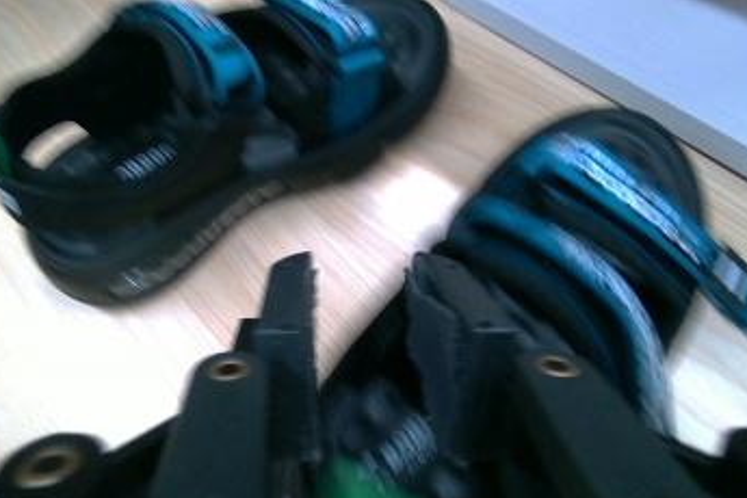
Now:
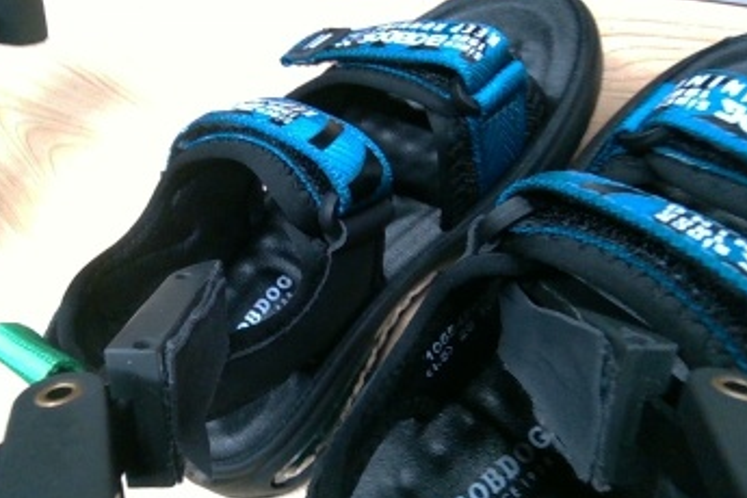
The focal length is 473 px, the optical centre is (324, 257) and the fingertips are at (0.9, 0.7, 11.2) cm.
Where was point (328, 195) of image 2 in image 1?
[212, 89]
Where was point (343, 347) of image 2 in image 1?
[191, 206]
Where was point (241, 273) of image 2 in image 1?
[138, 133]
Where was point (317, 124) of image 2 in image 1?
[221, 37]
